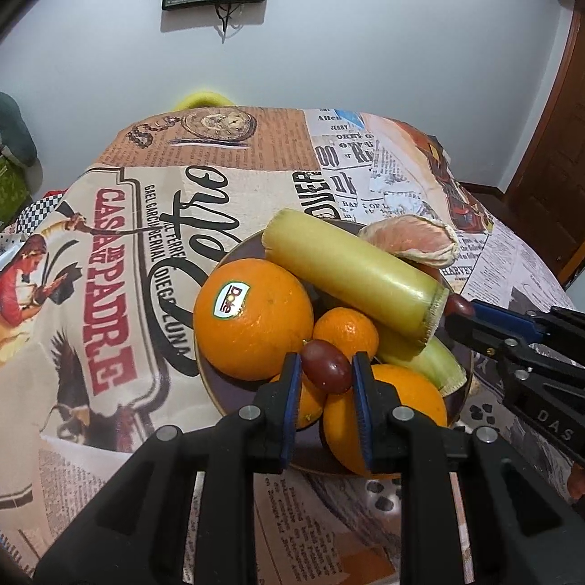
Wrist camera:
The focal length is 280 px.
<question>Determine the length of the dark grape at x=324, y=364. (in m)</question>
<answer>~0.027 meters</answer>
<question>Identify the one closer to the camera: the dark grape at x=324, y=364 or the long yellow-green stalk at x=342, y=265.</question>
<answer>the dark grape</answer>
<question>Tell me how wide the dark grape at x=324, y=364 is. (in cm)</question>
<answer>~1.8 centimeters</answer>
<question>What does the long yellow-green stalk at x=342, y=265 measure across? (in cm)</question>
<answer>~3.3 centimeters</answer>
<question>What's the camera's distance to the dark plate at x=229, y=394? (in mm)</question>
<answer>~136 millimeters</answer>
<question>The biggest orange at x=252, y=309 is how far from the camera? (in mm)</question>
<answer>~121 millimeters</answer>
